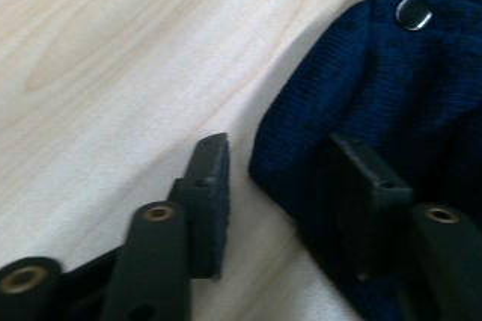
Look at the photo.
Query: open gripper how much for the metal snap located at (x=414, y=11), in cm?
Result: about 1.2 cm
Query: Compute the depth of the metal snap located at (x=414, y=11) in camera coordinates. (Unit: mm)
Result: about 103 mm
